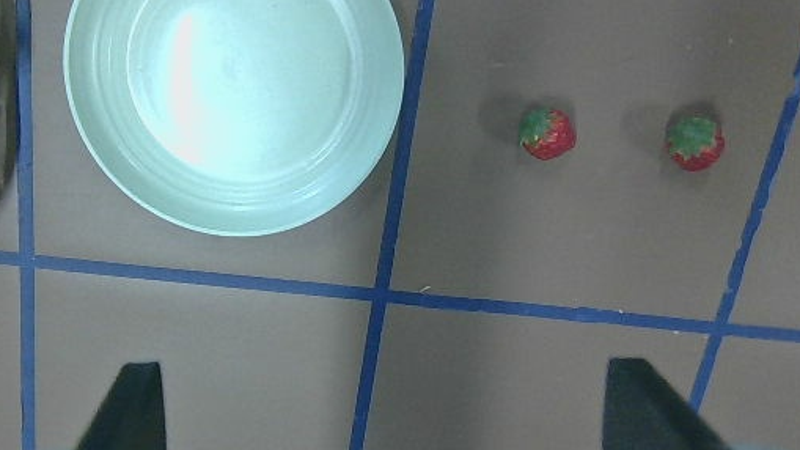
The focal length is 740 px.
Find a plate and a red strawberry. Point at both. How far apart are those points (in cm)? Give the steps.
Plate: pixel (234, 60), depth ~ 44.2 cm
Red strawberry: pixel (546, 131), depth ~ 43.6 cm
Difference across the image ~ 19.0 cm
Depth difference = 44.2 - 43.6 = 0.6 cm
Total distance = sqrt(difference across the image**2 + depth difference**2) = sqrt(19.0**2 + 0.6**2) = 19.0 cm
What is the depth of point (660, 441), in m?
0.118
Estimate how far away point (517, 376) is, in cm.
52.3
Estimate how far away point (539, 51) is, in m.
0.447
